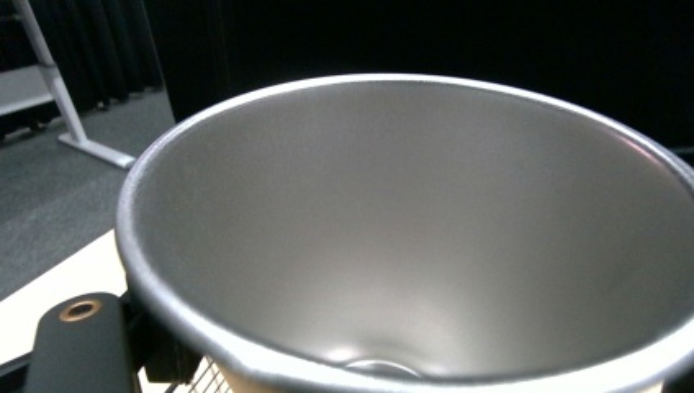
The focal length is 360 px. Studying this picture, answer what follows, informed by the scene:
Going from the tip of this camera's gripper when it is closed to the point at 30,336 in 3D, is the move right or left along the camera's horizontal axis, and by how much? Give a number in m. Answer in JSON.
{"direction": "left", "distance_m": 0.244}

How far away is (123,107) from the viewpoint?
6.916 feet

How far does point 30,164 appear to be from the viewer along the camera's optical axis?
1.588 meters

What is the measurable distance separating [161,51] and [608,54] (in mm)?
1289

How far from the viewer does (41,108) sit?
6.084ft

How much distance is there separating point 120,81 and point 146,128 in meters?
0.458

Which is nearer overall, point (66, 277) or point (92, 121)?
point (66, 277)

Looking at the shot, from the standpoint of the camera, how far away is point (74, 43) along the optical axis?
6.050 ft

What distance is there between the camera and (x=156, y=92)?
2309 millimetres

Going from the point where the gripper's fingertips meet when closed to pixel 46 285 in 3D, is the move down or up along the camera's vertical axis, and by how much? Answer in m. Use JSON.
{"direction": "down", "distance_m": 0.067}

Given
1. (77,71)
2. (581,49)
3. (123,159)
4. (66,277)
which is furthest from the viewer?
(77,71)

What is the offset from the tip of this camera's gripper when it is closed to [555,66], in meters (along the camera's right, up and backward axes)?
(0.356, 0.236, -0.505)

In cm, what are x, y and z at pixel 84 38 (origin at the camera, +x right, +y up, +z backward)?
(-137.9, 83.0, -184.8)

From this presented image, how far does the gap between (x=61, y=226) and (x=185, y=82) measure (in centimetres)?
69.2

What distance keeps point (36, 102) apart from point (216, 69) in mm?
877

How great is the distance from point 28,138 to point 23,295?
2023 mm

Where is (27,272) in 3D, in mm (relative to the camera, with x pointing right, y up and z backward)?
(-1012, -240, -1115)

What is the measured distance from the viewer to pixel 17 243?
1210 millimetres

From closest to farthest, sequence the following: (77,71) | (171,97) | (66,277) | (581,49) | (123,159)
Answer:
(66,277) < (581,49) < (171,97) < (123,159) < (77,71)

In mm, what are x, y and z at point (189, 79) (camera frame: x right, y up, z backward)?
(-595, 441, -1331)

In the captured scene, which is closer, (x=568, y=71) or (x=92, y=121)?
(x=568, y=71)

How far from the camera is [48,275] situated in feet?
0.998

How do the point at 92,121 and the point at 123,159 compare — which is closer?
the point at 123,159

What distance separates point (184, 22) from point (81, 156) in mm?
916

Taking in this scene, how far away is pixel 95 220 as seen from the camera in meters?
1.315

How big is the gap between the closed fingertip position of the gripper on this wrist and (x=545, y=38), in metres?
0.661

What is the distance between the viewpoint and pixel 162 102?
86.39 inches
